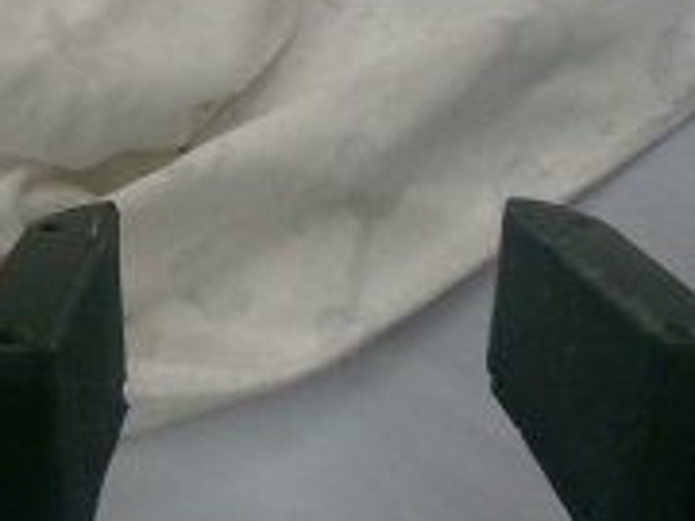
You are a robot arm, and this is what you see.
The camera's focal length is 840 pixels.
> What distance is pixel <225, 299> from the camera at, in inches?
6.6 in
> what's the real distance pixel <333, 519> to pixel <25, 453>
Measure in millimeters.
85 mm
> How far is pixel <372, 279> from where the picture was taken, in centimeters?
16.6 cm
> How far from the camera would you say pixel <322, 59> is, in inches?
7.5 in
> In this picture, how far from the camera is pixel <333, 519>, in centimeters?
15.0 cm
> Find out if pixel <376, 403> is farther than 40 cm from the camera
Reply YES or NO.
NO
